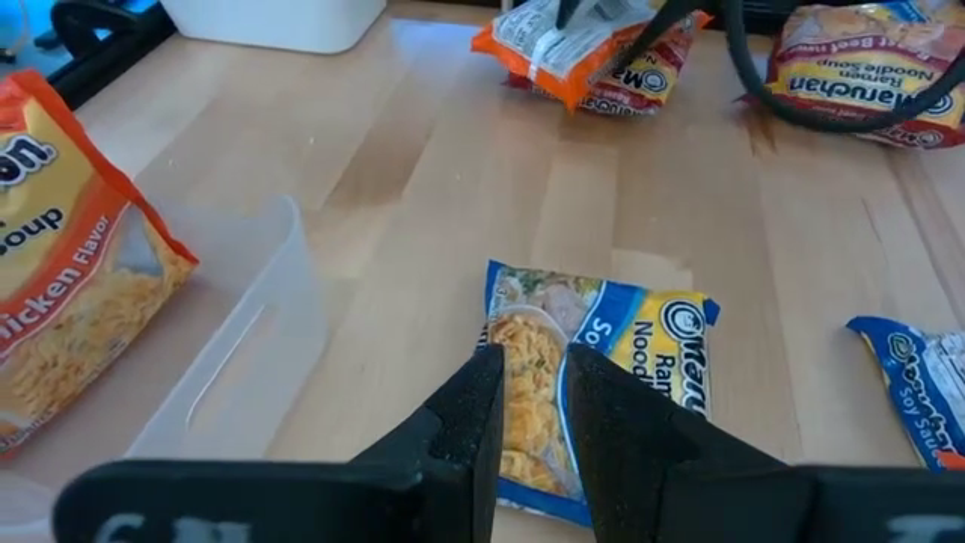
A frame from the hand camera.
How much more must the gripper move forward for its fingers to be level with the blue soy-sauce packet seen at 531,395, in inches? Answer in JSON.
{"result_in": 3.2}
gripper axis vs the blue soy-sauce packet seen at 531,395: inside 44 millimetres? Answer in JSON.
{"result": false}
